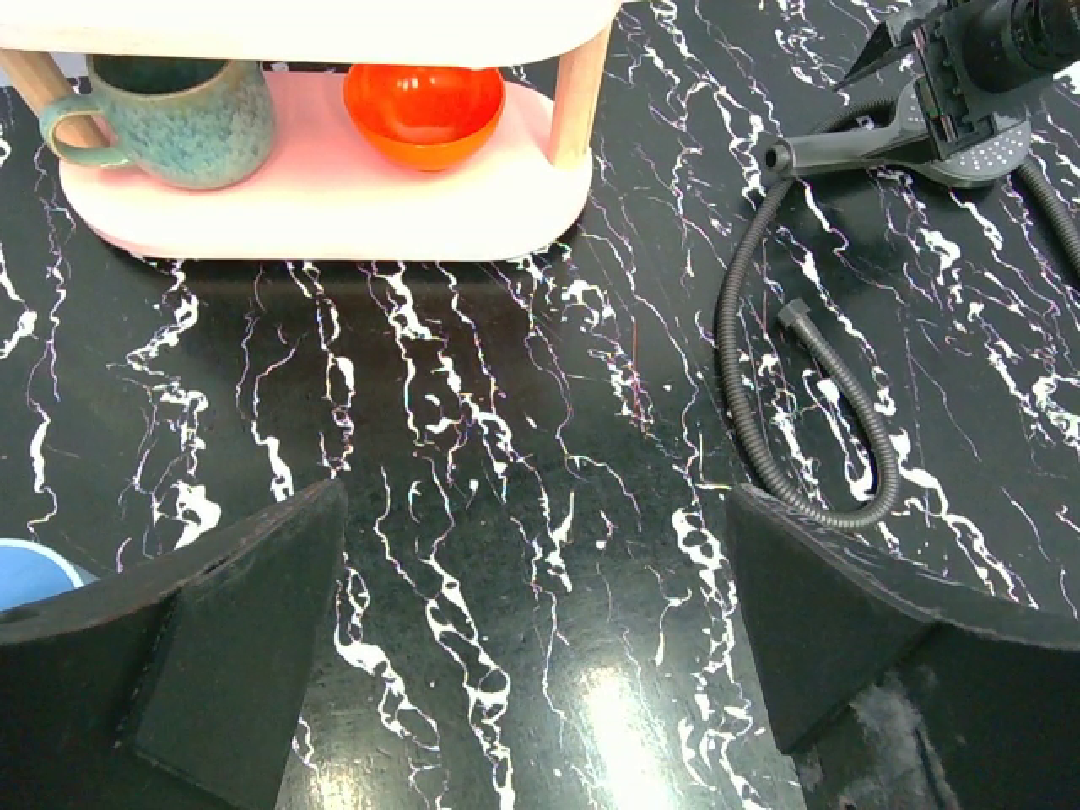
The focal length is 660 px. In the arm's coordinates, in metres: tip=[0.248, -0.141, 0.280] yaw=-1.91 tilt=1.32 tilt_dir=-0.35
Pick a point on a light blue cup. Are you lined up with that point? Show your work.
Light blue cup: pixel (36, 574)
Spot straight below the gripper: (500, 642)
Gap right in the picture ≈ -0.211 m
Gap up in the picture ≈ 0.012 m
Picture right, in the arm's axes = (cos(yaw), sin(yaw)) = (cos(-1.91), sin(-1.91)) = (-0.333, -0.943)
Picture up, in the arm's axes = (-sin(yaw), cos(yaw)) = (0.943, -0.333)
Move = gap right * picture right + gap up * picture up = -0.211 * (-0.333, -0.943) + 0.012 * (0.943, -0.333) = (0.082, 0.195) m
Goal = tip + move = (0.248, -0.141) + (0.082, 0.195) = (0.330, 0.054) m
Distance to move = sqrt(0.082^2 + 0.195^2) = 0.212 m
Lined up (within 0.02 m)? 0.212 >= 0.02, so no
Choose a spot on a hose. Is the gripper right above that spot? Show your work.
Hose: pixel (874, 510)
Spot straight below the gripper: (500, 642)
Gap right in the picture ≈ 0.245 m
Gap up in the picture ≈ 0.087 m
Picture right, in the arm's axes = (cos(yaw), sin(yaw)) = (cos(-1.91), sin(-1.91)) = (-0.333, -0.943)
Picture up, in the arm's axes = (-sin(yaw), cos(yaw)) = (0.943, -0.333)
Move = gap right * picture right + gap up * picture up = 0.245 * (-0.333, -0.943) + 0.087 * (0.943, -0.333) = (0.000, -0.260) m
Goal = tip + move = (0.248, -0.141) + (0.000, -0.260) = (0.248, -0.401) m
Distance to move = sqrt(0.000^2 + (-0.260)^2) = 0.260 m
Lined up (within 0.02 m)? 0.260 >= 0.02, so no
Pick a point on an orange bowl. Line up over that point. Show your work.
Orange bowl: pixel (426, 117)
Spot straight below the gripper: (500, 642)
Gap right in the picture ≈ -0.072 m
Gap up in the picture ≈ 0.363 m
Picture right, in the arm's axes = (cos(yaw), sin(yaw)) = (cos(-1.91), sin(-1.91)) = (-0.333, -0.943)
Picture up, in the arm's axes = (-sin(yaw), cos(yaw)) = (0.943, -0.333)
Move = gap right * picture right + gap up * picture up = -0.072 * (-0.333, -0.943) + 0.363 * (0.943, -0.333) = (0.366, -0.053) m
Goal = tip + move = (0.248, -0.141) + (0.366, -0.053) = (0.614, -0.194) m
Distance to move = sqrt(0.366^2 + (-0.053)^2) = 0.370 m
Lined up before moving (within 0.02 m)? 0.370 >= 0.02, so no
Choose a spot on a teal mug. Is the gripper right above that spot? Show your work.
Teal mug: pixel (193, 122)
Spot straight below the gripper: (500, 642)
Gap right in the picture ≈ -0.211 m
Gap up in the picture ≈ 0.297 m
Picture right, in the arm's axes = (cos(yaw), sin(yaw)) = (cos(-1.91), sin(-1.91)) = (-0.333, -0.943)
Picture up, in the arm's axes = (-sin(yaw), cos(yaw)) = (0.943, -0.333)
Move = gap right * picture right + gap up * picture up = -0.211 * (-0.333, -0.943) + 0.297 * (0.943, -0.333) = (0.350, 0.100) m
Goal = tip + move = (0.248, -0.141) + (0.350, 0.100) = (0.598, -0.041) m
Distance to move = sqrt(0.350^2 + 0.100^2) = 0.364 m
Lined up (within 0.02 m)? 0.364 >= 0.02, so no
